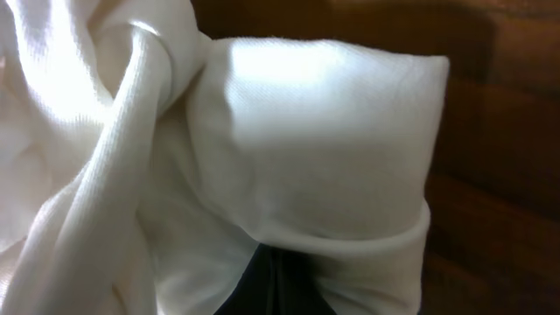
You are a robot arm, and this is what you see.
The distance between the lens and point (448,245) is 7.5 centimeters.
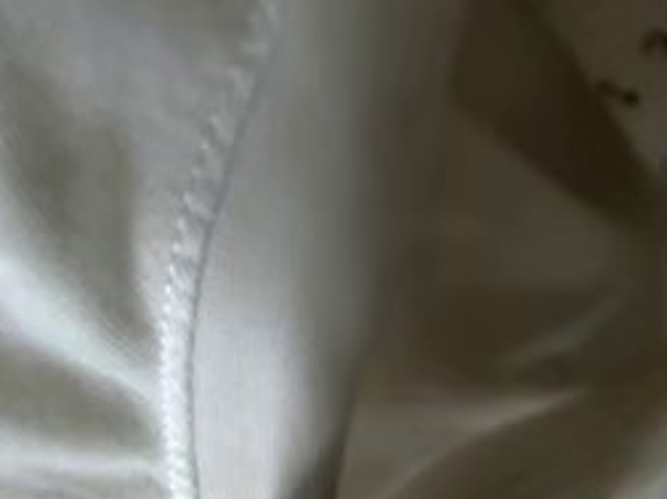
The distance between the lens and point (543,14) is 11.0 centimeters.
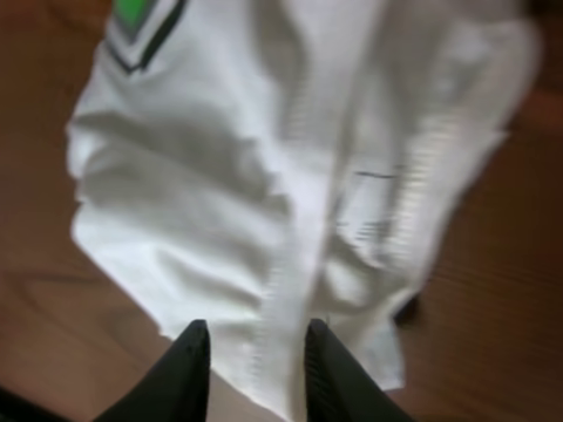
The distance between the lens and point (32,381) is 37.4 centimeters.
